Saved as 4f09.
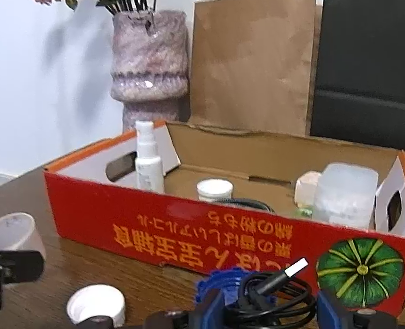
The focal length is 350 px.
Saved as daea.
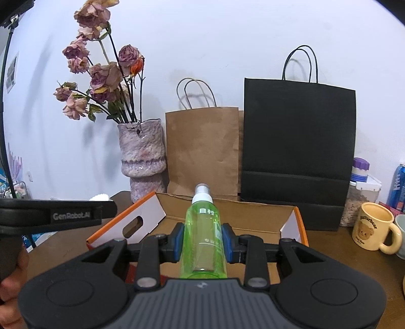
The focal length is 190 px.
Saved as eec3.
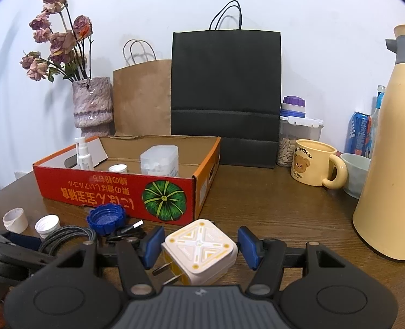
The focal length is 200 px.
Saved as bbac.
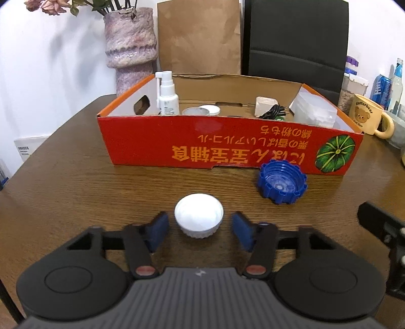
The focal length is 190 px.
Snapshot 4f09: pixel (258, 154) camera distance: 45.8 cm
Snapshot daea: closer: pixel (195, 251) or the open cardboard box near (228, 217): Pixel (195, 251)
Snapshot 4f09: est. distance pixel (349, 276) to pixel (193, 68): 45.8 cm
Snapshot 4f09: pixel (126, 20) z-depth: 51.4 cm
